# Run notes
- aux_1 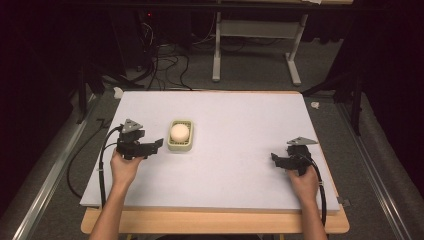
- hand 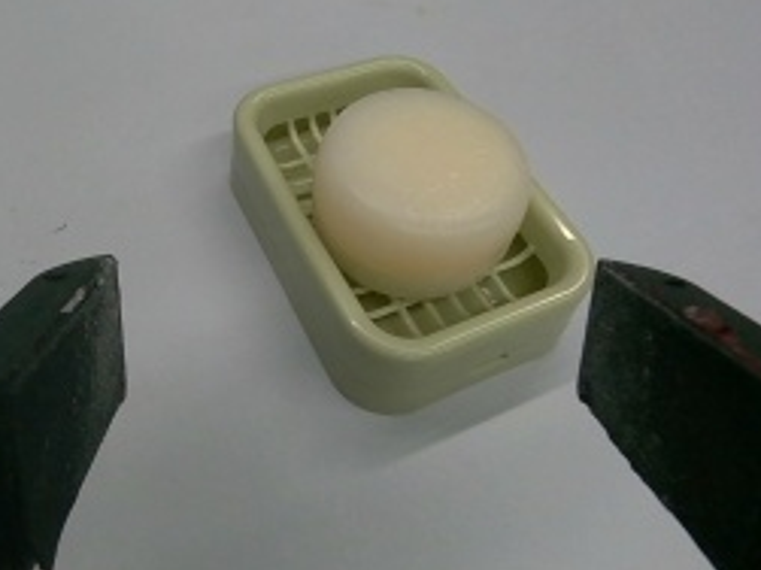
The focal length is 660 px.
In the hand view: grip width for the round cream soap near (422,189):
6.4 centimetres
